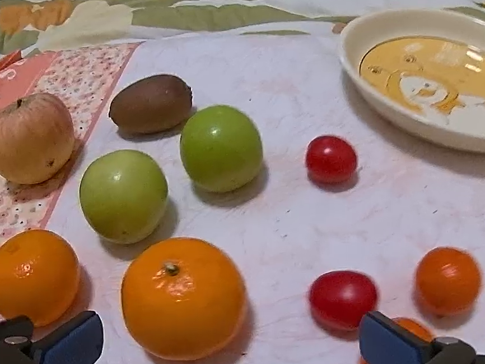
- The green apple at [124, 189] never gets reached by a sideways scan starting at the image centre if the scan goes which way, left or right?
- right
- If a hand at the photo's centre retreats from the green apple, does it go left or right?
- right
